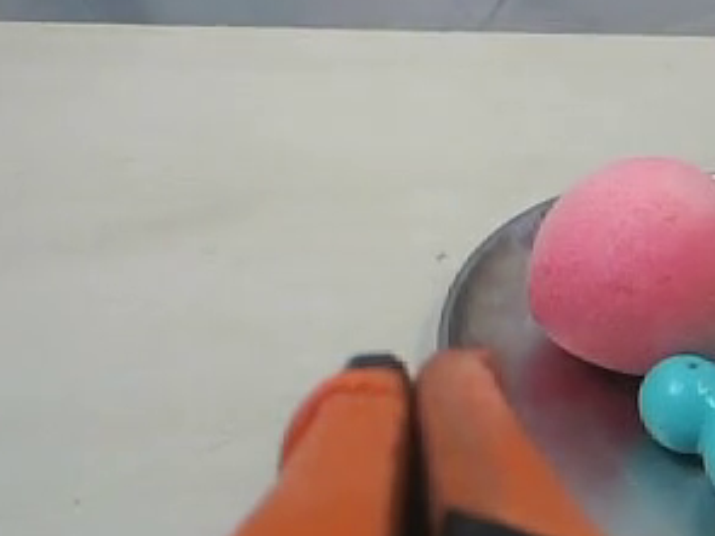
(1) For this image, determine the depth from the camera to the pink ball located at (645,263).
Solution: 40.3 cm.
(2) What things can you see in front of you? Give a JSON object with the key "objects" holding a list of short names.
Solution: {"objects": ["pink rounded object", "shiny turquoise beads", "round grey plate", "pale tabletop", "orange gripper fingers"]}
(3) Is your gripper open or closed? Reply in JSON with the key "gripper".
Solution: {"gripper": "closed"}
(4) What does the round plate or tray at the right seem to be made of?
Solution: It seems to be made of shiny metal.
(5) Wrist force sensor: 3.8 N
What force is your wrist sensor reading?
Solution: My wrist force sensor is reading 3.8 N.
